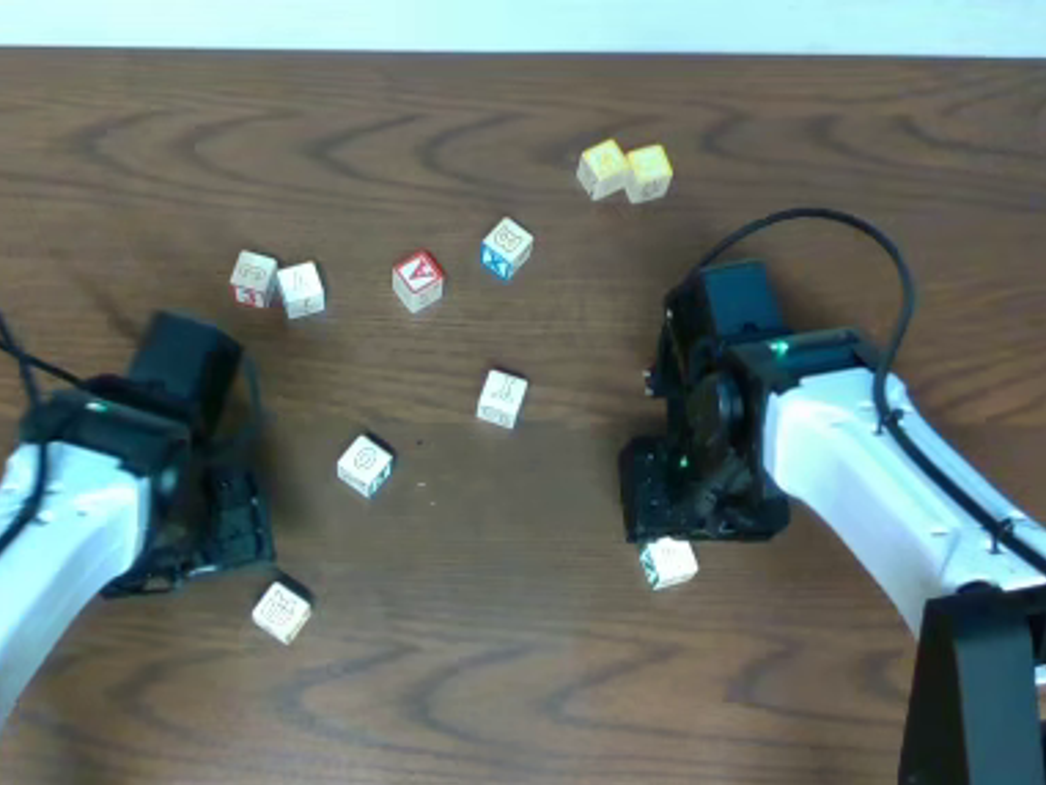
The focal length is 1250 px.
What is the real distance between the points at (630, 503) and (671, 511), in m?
0.031
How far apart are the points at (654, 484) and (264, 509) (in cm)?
25.4
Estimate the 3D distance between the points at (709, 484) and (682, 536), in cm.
6.9
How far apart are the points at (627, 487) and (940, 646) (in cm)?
37.4
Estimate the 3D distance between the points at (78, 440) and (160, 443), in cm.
3.9
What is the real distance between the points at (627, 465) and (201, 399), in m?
0.298
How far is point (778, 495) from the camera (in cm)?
82.0
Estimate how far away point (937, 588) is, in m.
0.497
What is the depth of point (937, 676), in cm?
47.6
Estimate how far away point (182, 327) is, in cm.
68.5
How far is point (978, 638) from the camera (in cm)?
45.8
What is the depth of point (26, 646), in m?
0.512
